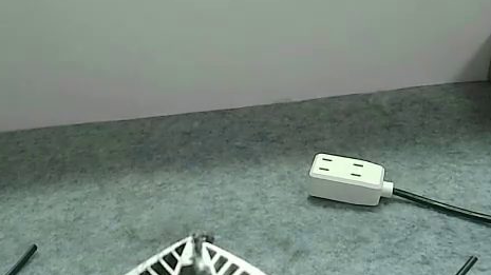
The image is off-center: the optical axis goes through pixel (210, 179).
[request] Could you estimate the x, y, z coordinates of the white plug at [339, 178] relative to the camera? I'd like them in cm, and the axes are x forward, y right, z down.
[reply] (32.5, 8.8, 0.0)
